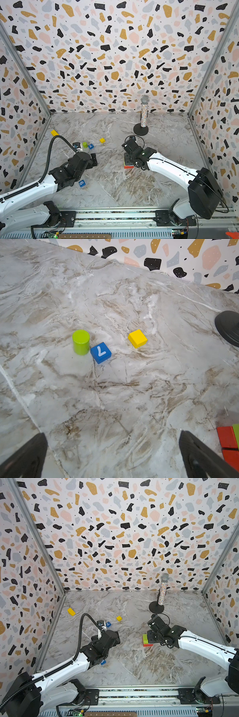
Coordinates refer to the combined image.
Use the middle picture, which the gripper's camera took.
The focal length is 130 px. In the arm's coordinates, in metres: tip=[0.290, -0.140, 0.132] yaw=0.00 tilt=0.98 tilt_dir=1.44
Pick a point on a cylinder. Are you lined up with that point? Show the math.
Cylinder: pixel (81, 342)
Spot straight below the gripper: (97, 443)
Error right in the picture: about -0.038 m
Error up in the picture: about 0.142 m
Picture right, in the arm's axes = (cos(yaw), sin(yaw)) = (cos(0.00), sin(0.00)) = (1.000, 0.000)
Picture up, in the arm's axes = (-sin(yaw), cos(yaw)) = (0.000, 1.000)
Move = error right * picture right + error up * picture up = -0.038 * (1.000, 0.000) + 0.142 * (0.000, 1.000) = (-0.038, 0.142) m
New position = tip + move = (0.290, -0.140) + (-0.038, 0.142) = (0.252, 0.002) m
Length of the move = sqrt((-0.038)^2 + 0.142^2) = 0.147 m
Lined up (within 0.02 m)? 0.147 >= 0.02, so no
